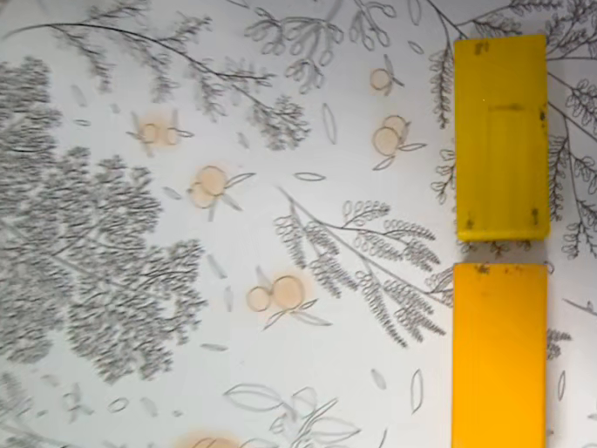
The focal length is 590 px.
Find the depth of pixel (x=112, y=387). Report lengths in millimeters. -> 239 millimeters
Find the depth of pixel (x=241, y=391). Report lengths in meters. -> 0.218 meters
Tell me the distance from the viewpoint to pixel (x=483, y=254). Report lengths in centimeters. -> 18.7 centimeters
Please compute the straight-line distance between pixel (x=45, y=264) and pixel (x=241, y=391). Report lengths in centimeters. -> 9.1 centimeters
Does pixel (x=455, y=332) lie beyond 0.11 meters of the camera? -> Yes
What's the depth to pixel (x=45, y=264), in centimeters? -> 25.5 centimeters
